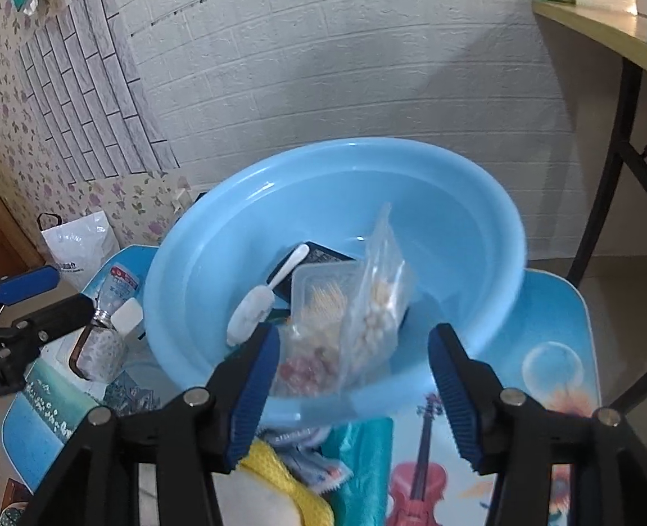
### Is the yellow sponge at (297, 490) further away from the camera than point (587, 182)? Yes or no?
No.

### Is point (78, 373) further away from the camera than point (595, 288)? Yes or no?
No.

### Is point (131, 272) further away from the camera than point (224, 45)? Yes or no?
No.

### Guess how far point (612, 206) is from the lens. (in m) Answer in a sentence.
Its depth is about 0.627 m.

